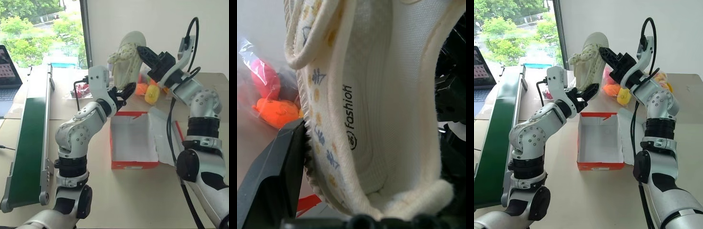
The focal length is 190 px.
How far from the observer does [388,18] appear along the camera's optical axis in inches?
3.19

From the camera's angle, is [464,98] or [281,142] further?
[464,98]

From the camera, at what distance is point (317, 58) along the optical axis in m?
0.065

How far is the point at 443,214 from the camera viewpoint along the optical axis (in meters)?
0.065

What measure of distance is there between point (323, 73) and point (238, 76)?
27.5 cm

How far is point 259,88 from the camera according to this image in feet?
1.015

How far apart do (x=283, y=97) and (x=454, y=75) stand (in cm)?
29.6

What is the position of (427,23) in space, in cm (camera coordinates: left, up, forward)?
(-2.5, 3.0, 6.3)

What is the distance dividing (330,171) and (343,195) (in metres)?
0.010

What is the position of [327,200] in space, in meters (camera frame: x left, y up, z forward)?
(0.010, -0.036, 0.078)

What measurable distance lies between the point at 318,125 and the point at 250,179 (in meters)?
0.030

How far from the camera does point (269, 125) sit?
319 millimetres

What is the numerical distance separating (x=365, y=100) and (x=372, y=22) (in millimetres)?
34

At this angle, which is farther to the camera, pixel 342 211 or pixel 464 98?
pixel 464 98

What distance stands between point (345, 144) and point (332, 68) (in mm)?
25

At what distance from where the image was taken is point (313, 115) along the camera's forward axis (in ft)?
0.239

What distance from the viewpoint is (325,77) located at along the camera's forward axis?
63 millimetres

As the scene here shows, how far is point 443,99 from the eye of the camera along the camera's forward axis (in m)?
0.123

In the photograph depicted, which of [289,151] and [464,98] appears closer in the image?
[289,151]

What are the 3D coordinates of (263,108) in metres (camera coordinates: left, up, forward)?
(0.147, 0.011, 0.303)

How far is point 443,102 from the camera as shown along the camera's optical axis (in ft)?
0.409
